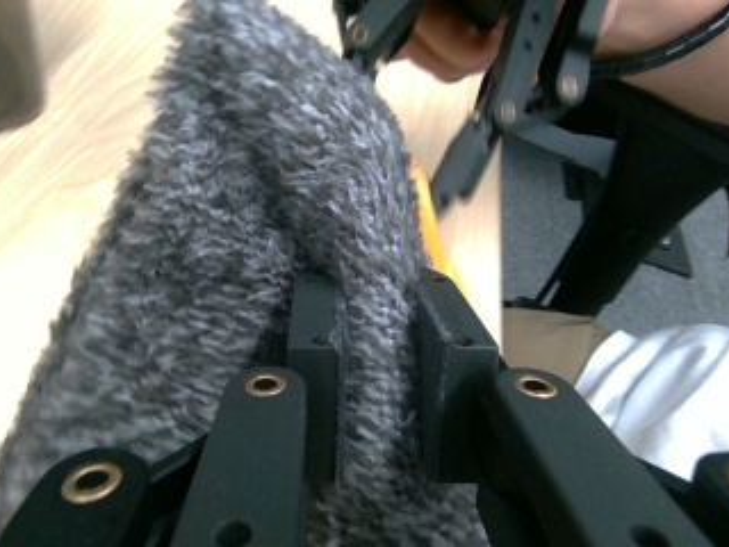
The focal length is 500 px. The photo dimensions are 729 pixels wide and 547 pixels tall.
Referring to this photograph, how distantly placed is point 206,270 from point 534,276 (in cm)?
127.4

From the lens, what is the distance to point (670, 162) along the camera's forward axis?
41.3cm

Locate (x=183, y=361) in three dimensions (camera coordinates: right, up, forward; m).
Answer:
(-0.034, -0.016, 0.089)

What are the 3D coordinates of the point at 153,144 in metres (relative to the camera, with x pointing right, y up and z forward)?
(-0.038, 0.023, 0.086)

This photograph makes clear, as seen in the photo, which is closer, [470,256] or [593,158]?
[470,256]

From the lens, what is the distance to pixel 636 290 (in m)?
1.33

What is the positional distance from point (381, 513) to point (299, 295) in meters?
0.04

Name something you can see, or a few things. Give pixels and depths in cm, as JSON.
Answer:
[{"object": "cloth", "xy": [240, 283], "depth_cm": 9.1}]

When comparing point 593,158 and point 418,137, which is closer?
point 418,137

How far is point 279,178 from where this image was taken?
8.7cm

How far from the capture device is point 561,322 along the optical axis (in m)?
0.42

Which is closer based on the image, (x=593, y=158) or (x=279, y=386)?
(x=279, y=386)

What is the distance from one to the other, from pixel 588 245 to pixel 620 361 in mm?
156

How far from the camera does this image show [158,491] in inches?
2.33

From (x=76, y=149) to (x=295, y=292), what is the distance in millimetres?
254

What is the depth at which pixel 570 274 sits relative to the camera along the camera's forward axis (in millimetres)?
534

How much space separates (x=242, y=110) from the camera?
0.09m

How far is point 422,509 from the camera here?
85 millimetres
